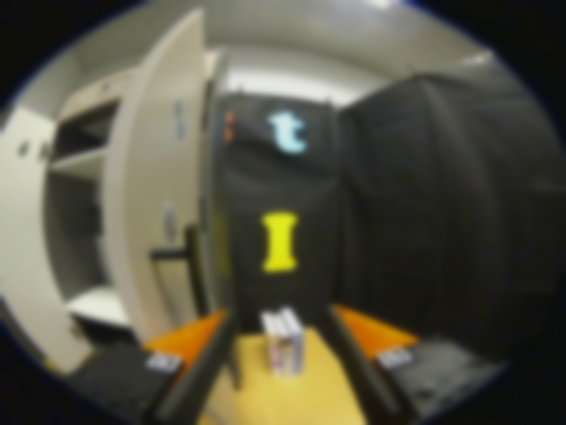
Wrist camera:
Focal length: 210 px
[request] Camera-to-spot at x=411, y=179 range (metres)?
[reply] 0.694 m
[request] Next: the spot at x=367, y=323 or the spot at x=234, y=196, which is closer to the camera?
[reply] The spot at x=367, y=323
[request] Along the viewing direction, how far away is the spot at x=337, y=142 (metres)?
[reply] 1.088 m
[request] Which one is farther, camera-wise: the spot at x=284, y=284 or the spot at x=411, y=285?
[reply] The spot at x=284, y=284
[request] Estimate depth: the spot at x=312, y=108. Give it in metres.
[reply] 1.078 m
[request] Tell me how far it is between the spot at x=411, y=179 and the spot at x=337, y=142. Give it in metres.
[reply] 0.539 m
